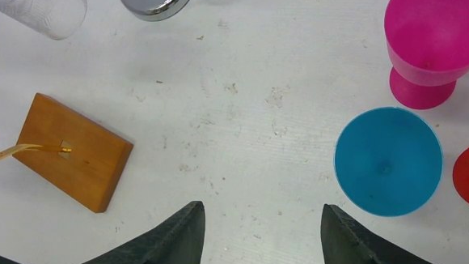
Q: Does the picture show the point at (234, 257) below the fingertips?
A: Yes.
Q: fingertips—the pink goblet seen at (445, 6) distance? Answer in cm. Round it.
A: 23 centimeters.
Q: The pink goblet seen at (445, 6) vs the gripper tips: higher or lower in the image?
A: Higher.
